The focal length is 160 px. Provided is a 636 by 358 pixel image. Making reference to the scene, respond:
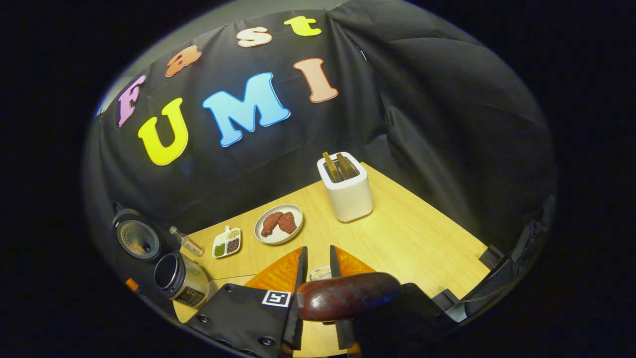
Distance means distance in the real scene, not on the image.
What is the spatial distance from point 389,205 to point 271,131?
24.43 inches

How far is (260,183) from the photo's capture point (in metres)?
0.772

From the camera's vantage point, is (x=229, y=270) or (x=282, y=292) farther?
(x=229, y=270)

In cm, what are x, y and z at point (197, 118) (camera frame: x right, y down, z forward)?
(-56.2, -34.4, 52.9)

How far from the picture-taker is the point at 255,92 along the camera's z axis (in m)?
0.600

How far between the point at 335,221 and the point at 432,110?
74.3 cm

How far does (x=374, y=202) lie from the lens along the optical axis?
51.7cm

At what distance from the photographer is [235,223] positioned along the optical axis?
0.669 meters

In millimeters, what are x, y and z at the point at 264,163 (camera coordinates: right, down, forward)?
(-256, -107, 745)

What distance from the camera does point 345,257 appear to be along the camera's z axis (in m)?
0.116

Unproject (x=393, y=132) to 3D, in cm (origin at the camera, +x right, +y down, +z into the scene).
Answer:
(43.7, -33.3, 80.0)

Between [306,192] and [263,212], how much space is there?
222mm

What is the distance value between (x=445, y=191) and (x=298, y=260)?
0.861m

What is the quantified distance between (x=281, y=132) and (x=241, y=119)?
212mm

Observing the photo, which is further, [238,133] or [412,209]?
[238,133]

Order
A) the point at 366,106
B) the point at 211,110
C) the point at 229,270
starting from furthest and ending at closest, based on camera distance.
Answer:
the point at 366,106, the point at 211,110, the point at 229,270

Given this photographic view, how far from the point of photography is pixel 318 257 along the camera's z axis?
1.321 ft

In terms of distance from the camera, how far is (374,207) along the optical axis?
0.496 meters

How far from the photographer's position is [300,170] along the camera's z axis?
82.7 centimetres

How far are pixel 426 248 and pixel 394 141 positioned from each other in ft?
2.325

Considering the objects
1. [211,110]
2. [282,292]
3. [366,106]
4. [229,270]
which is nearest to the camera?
[282,292]

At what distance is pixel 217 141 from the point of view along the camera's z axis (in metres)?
0.619

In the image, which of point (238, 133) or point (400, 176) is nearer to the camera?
point (238, 133)
